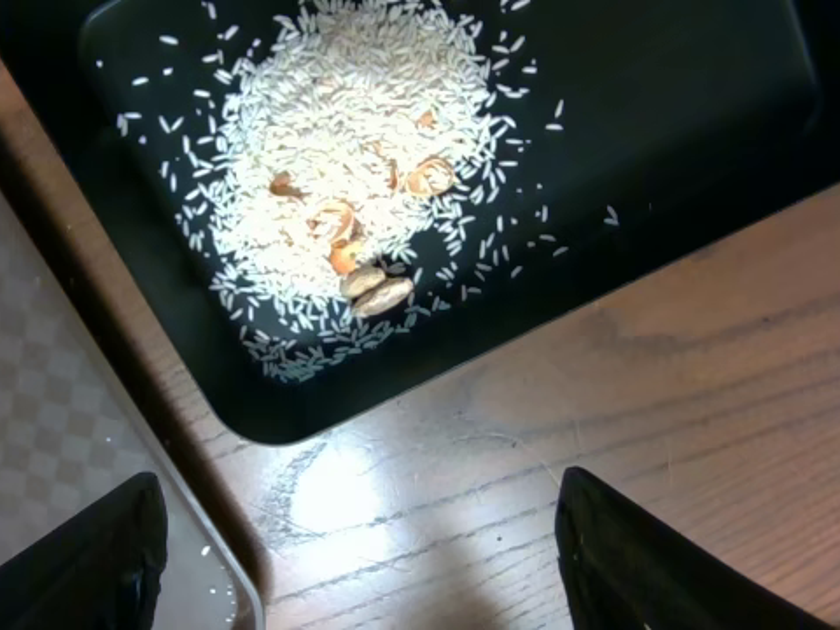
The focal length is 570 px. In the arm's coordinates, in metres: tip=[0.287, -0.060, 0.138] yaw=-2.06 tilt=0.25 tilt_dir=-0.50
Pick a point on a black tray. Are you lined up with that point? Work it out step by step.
Black tray: at (737, 97)
Spot straight below the gripper: (351, 331)
Offset right in the picture ≈ 0.150 m
Offset up in the picture ≈ 0.095 m
Picture right, in the arm's axes = (cos(yaw), sin(yaw)) = (cos(-2.06), sin(-2.06)) = (-0.470, -0.883)
Picture up, in the arm's axes = (-sin(yaw), cos(yaw)) = (0.883, -0.470)
Move = offset right × picture right + offset up × picture up = 0.150 × (-0.470, -0.883) + 0.095 × (0.883, -0.470) = (0.013, -0.177) m
New position = tip + move = (0.287, -0.060) + (0.013, -0.177) = (0.300, -0.237) m
Distance to move = √(0.013² + (-0.177)²) = 0.177 m
Lined up (within 0.02 m)? 0.177 ≥ 0.02, so no
